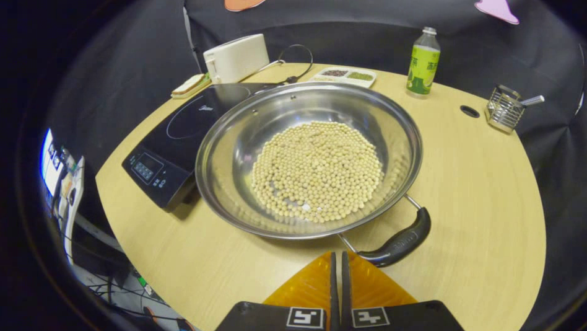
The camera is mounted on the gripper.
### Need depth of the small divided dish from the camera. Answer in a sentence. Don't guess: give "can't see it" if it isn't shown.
It's roughly 48.7 centimetres from the lens.

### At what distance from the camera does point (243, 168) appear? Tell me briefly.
Estimated at 27.3 centimetres.

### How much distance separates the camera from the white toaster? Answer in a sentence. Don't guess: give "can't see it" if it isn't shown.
I'd say 53.4 centimetres.

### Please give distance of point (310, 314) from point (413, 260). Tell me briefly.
Roughly 16.9 centimetres in a straight line.

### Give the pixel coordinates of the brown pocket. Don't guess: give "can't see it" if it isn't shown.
can't see it

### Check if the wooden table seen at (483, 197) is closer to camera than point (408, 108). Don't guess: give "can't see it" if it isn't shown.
yes

